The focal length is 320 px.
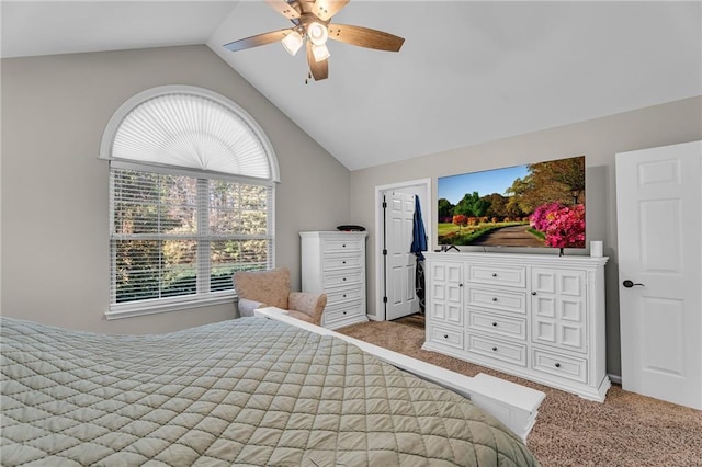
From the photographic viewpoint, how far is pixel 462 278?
3.32 meters

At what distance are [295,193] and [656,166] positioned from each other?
12.0ft

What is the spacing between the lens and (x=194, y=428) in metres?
0.89

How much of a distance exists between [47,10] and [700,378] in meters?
5.12

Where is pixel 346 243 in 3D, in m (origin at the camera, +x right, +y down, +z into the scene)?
(-0.07, 0.15, 4.49)

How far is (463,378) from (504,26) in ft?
8.53

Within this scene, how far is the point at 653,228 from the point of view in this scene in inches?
96.5

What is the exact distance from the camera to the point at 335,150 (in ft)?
15.5

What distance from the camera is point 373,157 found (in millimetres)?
4562

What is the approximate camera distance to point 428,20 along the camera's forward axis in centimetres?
260

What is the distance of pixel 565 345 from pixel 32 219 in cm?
454

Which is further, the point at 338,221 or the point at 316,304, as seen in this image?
the point at 338,221

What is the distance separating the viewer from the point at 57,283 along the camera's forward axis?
270cm

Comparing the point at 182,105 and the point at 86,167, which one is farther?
the point at 182,105

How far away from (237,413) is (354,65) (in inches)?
129

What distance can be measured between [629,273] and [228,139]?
165 inches

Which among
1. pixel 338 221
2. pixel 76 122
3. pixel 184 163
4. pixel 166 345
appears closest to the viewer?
pixel 166 345

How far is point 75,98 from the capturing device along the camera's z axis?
2779mm

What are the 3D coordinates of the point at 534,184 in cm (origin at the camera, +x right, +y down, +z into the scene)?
(180, -48, 309)

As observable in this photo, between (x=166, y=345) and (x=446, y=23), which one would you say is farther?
(x=446, y=23)

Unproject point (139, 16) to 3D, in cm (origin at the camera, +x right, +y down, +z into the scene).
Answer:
(-172, -176, 256)

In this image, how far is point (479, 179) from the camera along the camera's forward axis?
11.4 feet

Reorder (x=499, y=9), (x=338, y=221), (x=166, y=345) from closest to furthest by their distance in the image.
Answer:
1. (x=166, y=345)
2. (x=499, y=9)
3. (x=338, y=221)
